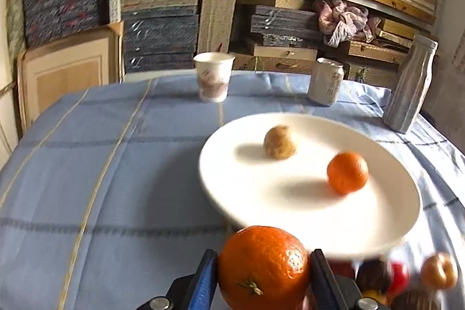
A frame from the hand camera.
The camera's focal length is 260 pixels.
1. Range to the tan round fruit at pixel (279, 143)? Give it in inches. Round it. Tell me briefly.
About 12 inches.
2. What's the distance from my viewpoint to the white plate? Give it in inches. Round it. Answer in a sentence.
I'd estimate 11 inches.
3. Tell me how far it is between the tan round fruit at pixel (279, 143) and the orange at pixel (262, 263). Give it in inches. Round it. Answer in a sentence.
It comes to 9 inches.
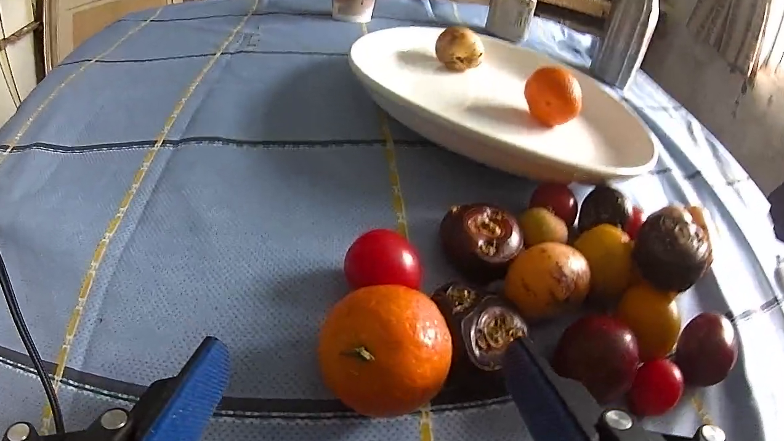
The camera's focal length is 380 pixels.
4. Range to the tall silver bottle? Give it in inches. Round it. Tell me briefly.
About 16 inches.
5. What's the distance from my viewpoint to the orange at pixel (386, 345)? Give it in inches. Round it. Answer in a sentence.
I'd estimate 4 inches.
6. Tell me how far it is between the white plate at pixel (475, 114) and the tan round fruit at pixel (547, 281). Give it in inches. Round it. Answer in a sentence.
It comes to 7 inches.
